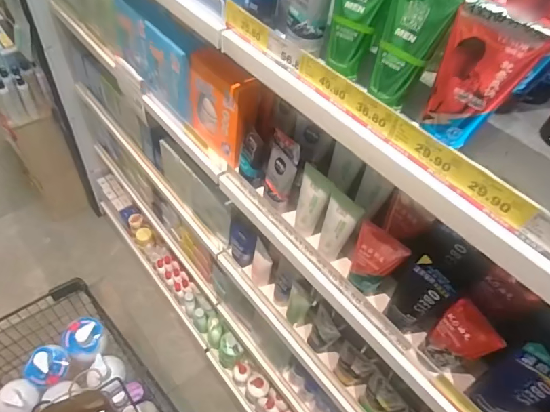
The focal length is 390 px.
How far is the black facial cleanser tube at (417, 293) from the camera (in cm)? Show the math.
Endpoints: (442, 270), (390, 322)
Actual size ~ 10.2 cm
Apparent size = sqrt((442 - 390)**2 + (322 - 270)**2) = 74 px
Distance = focal length * actual size / apparent size = 390 * 10.2 / 74 = 53.8 cm
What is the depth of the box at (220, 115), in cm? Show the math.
Endpoints: (228, 58), (228, 164)
Actual size ~ 20.2 cm
Apparent size = 164 - 58 = 106 px
Distance = focal length * actual size / apparent size = 390 * 20.2 / 106 = 74.3 cm
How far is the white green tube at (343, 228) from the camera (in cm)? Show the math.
Endpoints: (351, 199), (319, 252)
Actual size ~ 9.8 cm
Apparent size = sqrt((351 - 319)**2 + (252 - 199)**2) = 62 px
Distance = focal length * actual size / apparent size = 390 * 9.8 / 62 = 61.6 cm
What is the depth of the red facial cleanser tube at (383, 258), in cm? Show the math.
Endpoints: (391, 235), (352, 284)
Actual size ~ 9.3 cm
Apparent size = sqrt((391 - 352)**2 + (284 - 235)**2) = 63 px
Distance = focal length * actual size / apparent size = 390 * 9.3 / 63 = 57.6 cm
